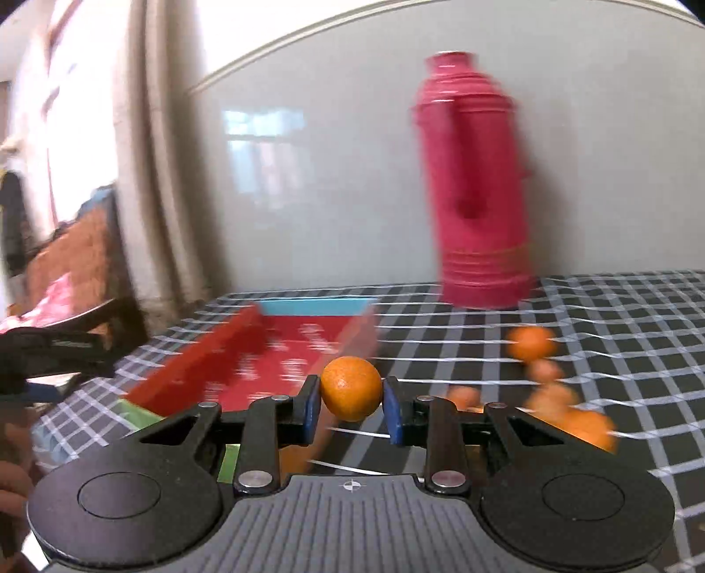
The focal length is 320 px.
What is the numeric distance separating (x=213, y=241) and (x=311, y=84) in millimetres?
431

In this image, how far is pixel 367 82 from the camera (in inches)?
19.15

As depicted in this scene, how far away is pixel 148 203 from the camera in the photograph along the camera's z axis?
24.31 inches

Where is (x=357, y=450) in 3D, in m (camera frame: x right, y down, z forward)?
(0.004, 0.107, 0.227)

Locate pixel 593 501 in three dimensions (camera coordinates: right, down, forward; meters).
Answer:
(0.045, 0.036, 0.040)

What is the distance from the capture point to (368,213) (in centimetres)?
57.4

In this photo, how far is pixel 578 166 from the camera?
15.86 inches

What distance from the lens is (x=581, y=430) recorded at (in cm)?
15.1

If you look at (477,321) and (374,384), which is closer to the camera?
(374,384)

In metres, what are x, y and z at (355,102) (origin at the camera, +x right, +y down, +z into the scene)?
(0.006, -0.361, 0.509)

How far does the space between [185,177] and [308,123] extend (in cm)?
37.3

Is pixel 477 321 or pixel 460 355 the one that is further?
pixel 477 321

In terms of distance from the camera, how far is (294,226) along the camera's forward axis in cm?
64.1

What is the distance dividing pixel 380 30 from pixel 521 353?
57.4 centimetres

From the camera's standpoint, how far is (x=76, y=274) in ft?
2.703

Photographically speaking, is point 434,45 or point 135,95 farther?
point 135,95

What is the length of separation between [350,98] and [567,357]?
0.531 m

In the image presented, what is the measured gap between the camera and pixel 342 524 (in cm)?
4.6

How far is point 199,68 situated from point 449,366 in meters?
0.854

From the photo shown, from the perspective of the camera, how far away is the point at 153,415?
20.0 centimetres

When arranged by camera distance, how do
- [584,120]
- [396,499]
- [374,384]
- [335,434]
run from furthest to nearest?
[584,120]
[335,434]
[374,384]
[396,499]

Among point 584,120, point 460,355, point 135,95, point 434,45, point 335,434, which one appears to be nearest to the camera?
point 335,434

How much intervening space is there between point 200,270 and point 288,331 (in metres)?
0.433
